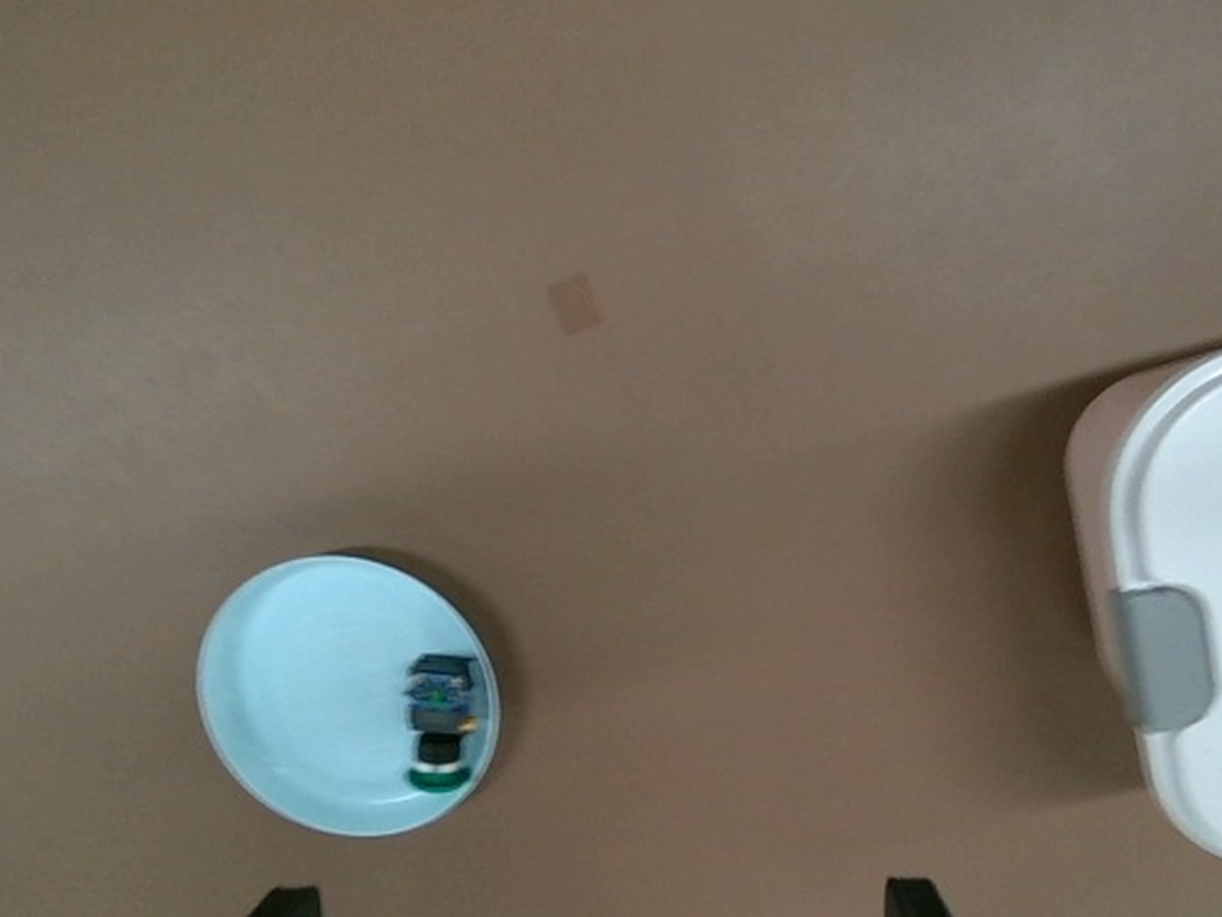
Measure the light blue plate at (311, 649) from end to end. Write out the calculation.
Physical size ≈ 18.5 cm
Opposite edges: (199, 695), (497, 695)
Apparent size = 497 − 199 = 298 px
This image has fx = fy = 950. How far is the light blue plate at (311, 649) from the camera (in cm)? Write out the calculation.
Distance from the camera = focal length × physical size / apparent size = 950 × 18.5 / 298 = 59.0 cm
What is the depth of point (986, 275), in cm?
50.9
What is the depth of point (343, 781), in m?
0.607
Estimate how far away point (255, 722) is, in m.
0.599
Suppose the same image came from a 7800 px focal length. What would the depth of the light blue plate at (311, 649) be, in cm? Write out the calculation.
Distance from the camera = focal length × physical size / apparent size = 7800 × 18.5 / 298 = 484.2 cm
